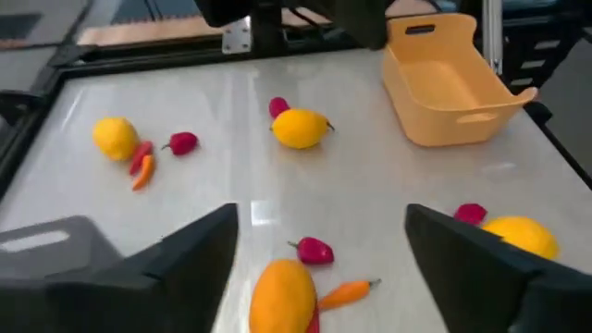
Query: If the yellow rounded fruit at (284, 294) were pushed toward the left edge of the photo, would it get horizontally farther from the yellow lemon at (523, 232)?
Result: yes
Query: To start with the rightmost of the two items in the image, which should the arm pick up, the yellow lemon at (523, 232) or the slim orange pepper at (149, 161)?
Result: the yellow lemon
Query: Dragging a cursor across the photo from the left edge to the right edge, which would it pass first, the yellow rounded fruit at (284, 294) or the slim orange pepper at (149, 161)?
Result: the slim orange pepper
Query: With equal real widths, which would appear narrower in the image: the slim orange pepper at (149, 161) or the yellow rounded fruit at (284, 294)?
Result: the slim orange pepper
Query: If the camera focused exactly on the yellow rounded fruit at (284, 294), would the slim orange pepper at (149, 161) be blurred because it lies in front of the focus or behind the focus?
Result: behind the focus
